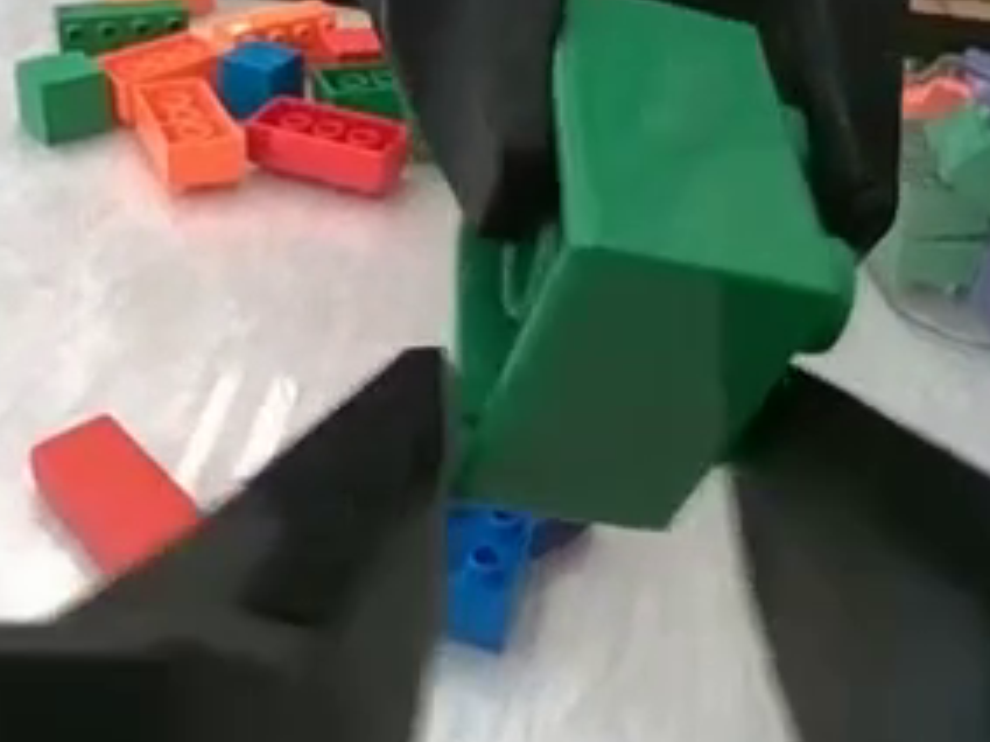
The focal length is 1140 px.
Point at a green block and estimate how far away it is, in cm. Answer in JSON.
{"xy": [638, 288], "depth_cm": 8.0}
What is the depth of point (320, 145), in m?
0.476
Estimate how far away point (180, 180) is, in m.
0.466
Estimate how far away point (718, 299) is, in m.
0.080
